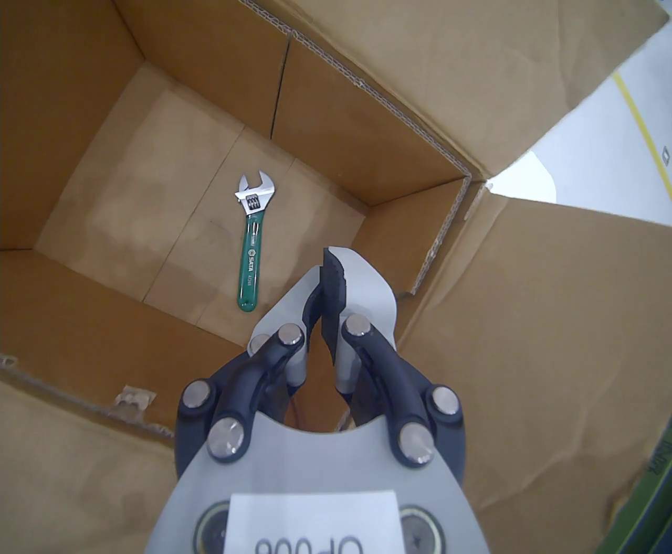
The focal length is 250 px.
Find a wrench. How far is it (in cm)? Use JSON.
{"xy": [253, 199], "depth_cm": 27.7}
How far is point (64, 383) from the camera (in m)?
0.12
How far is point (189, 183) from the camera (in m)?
0.26
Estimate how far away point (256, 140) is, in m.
0.28
